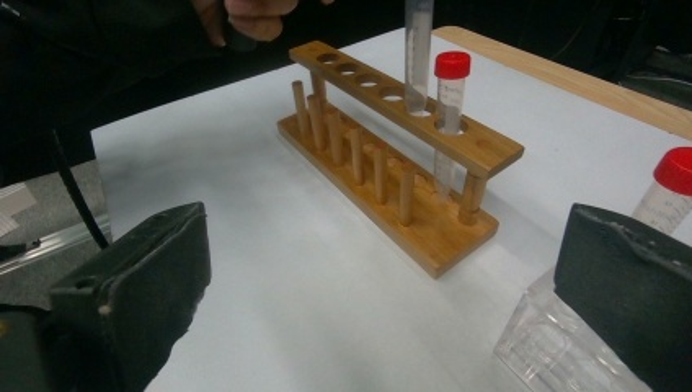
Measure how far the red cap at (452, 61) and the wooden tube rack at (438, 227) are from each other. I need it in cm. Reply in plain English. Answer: The distance separating the red cap at (452, 61) and the wooden tube rack at (438, 227) is roughly 12.1cm.
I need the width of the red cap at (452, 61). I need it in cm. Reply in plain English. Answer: Edge to edge, the red cap at (452, 61) spans 1.9cm.
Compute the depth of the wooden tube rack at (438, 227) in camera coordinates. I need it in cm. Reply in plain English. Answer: The z-distance from the camera to the wooden tube rack at (438, 227) is 27.0cm.
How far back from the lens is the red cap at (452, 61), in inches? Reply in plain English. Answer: The red cap at (452, 61) has a depth from the camera of 8.2in.
